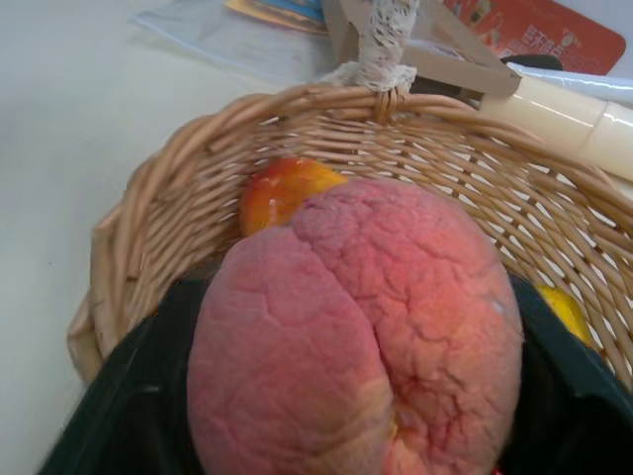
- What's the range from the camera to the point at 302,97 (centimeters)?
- 18.9 centimeters, roughly.
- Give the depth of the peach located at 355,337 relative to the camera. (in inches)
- About 2.2 inches from the camera.
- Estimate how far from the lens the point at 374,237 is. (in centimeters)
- I'd estimate 6.1 centimeters.
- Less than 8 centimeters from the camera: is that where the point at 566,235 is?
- No.
